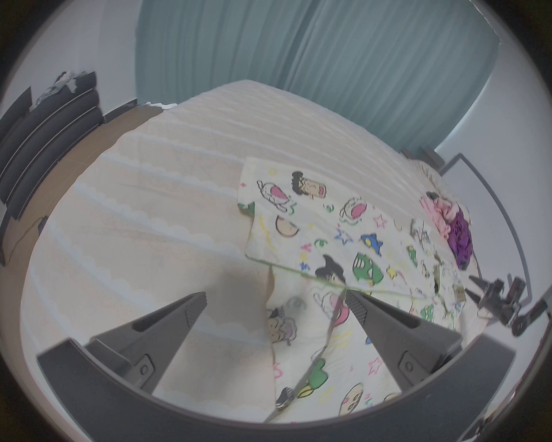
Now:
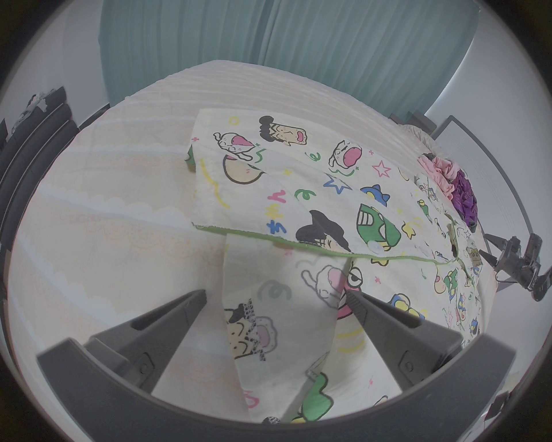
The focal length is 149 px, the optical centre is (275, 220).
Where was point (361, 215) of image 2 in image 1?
[357, 260]
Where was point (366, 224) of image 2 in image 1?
[359, 266]
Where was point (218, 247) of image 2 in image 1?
[262, 272]
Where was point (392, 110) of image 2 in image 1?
[403, 144]
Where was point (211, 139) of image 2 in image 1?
[255, 187]
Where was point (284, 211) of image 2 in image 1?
[309, 256]
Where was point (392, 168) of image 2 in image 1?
[388, 221]
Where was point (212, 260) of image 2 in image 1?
[261, 282]
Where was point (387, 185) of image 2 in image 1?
[382, 234]
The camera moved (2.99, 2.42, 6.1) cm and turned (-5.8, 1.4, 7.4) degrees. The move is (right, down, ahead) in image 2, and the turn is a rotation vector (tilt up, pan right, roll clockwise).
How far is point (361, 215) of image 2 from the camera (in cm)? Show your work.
In image 1: (357, 260)
Lens distortion: too large to triangulate
Depth by eye ~ 12.1 cm
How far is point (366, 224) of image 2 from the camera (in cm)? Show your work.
In image 1: (359, 266)
Lens distortion: too large to triangulate
Depth by eye ~ 11.9 cm
